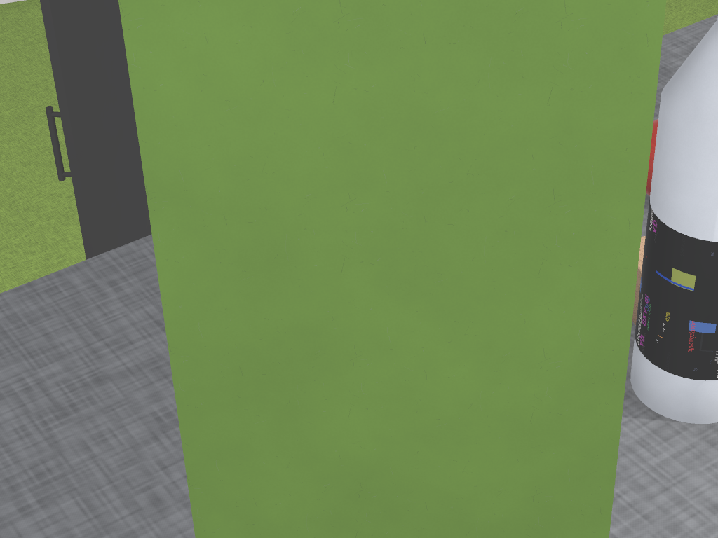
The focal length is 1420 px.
> So how far away from us is the spot at (699,223) in this picture?
(a) 273mm (b) 151mm (c) 495mm (d) 894mm
(d)
> Estimate how far the spot at (613,522) lies from the spot at (148,306) in the physical scene.
(a) 409mm (b) 653mm
(a)
> As seen in the photo, which lies farther from the camera: the spot at (148,306) or the spot at (698,259)?
(a) the spot at (148,306) (b) the spot at (698,259)
(a)
> I'd like to know the distance between the spot at (281,225) and the spot at (273,235).
6mm.
> What's the spatial distance between the spot at (654,132) and the spot at (698,259)?
(a) 292mm (b) 166mm
(a)
> Along the camera's optical axis, how much farther is the spot at (654,132) than the spot at (281,225)?
(a) 172mm (b) 567mm (c) 312mm
(b)
> Which has the larger distance to the camera, the spot at (273,235) or the spot at (613,522)?
(a) the spot at (273,235) (b) the spot at (613,522)
(b)
